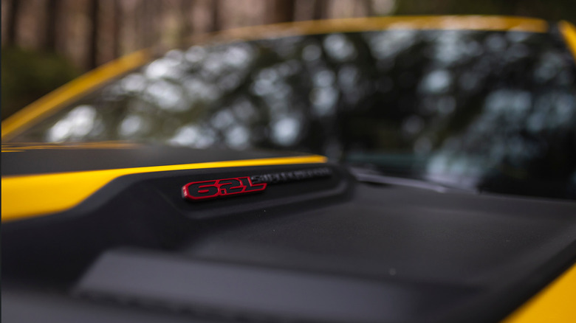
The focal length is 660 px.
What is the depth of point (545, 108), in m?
1.177
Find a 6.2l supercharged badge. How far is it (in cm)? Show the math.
Pixel: (247, 183)
Edge pixels: (182, 192), (331, 170)
Apparent size = √((331 − 182)² + (192 − 170)²) = 151 px
True size ≈ 18.7 cm
Depth = focal length × true size ÷ apparent size = 660 × 18.7 ÷ 151 = 81.7 cm
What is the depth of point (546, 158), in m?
1.138
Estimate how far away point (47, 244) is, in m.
0.671
